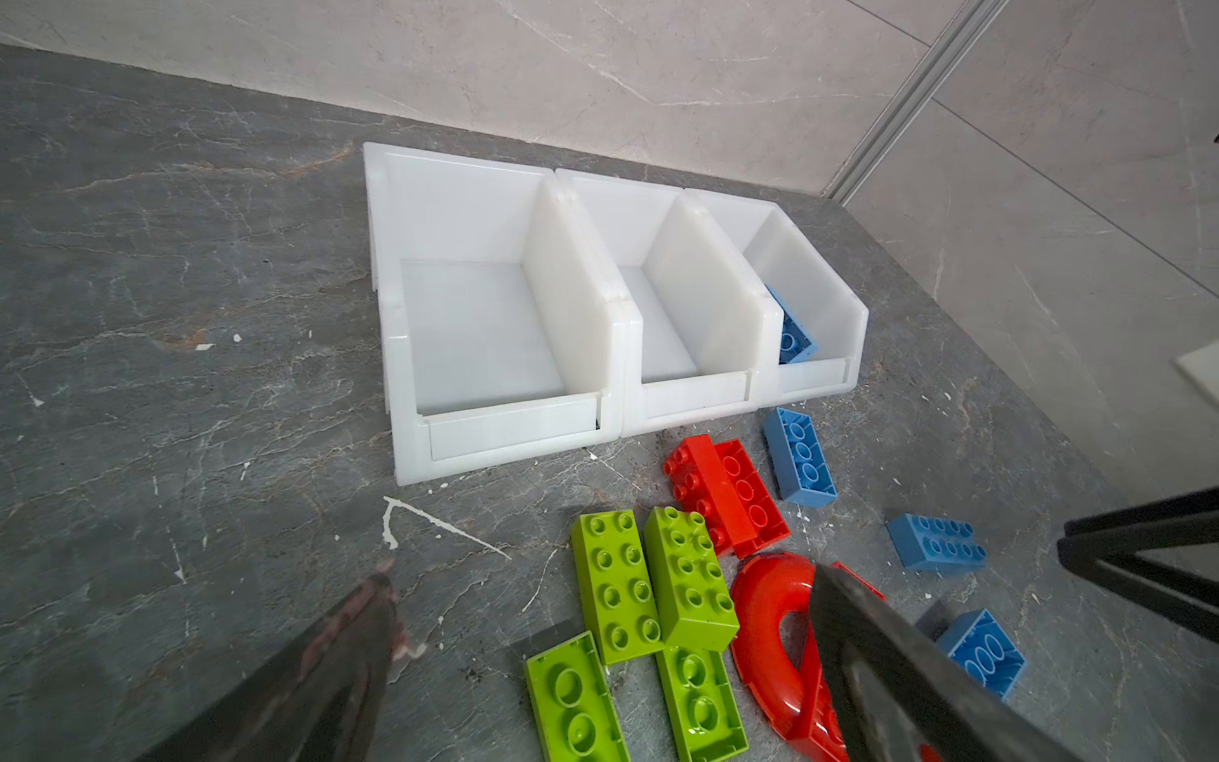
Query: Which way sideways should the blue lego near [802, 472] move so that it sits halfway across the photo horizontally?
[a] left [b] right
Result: a
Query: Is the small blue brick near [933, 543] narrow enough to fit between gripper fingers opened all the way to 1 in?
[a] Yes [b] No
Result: b
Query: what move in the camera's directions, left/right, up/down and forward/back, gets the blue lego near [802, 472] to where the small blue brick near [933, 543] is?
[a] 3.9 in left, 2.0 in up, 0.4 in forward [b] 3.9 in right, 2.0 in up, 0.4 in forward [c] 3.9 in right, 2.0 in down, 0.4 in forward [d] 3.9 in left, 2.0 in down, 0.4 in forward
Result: c
